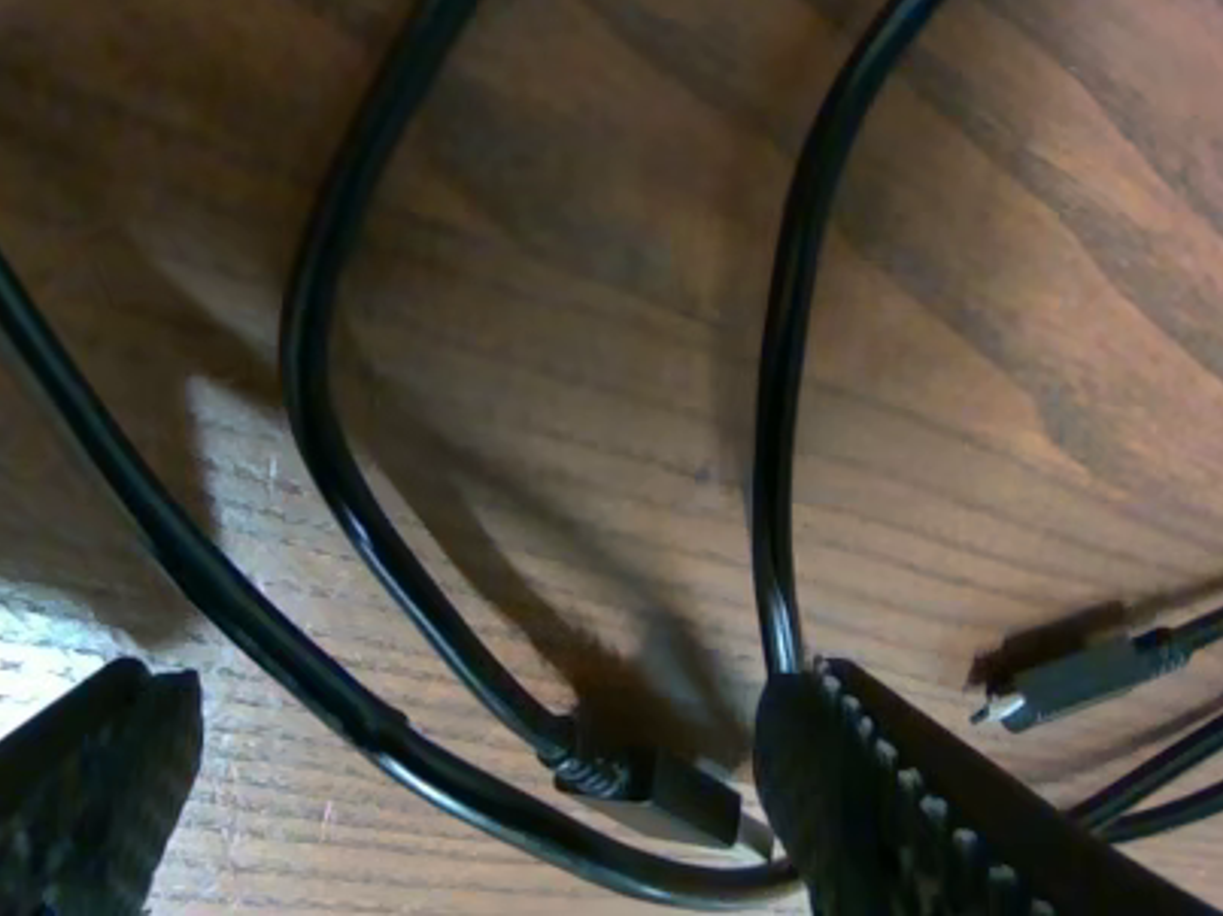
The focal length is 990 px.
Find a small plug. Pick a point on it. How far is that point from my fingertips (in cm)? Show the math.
Where the fingertips would meet: pixel (474, 720), depth ≈ 9.5 cm
Small plug: pixel (1045, 690), depth ≈ 14.7 cm
Forward = object depth - fingertip depth = 14.7 - 9.5 = 5.2 cm
Right of the fingertips ≈ 8.5 cm
Down from the fingertips ≈ 1.4 cm
Straight-line distance = √(forward² + right² + down²) = √(5.2² + 8.5² + 1.4²) = 10.1 cm
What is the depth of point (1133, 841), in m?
0.186
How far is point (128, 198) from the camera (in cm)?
8.5
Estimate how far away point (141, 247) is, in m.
0.087
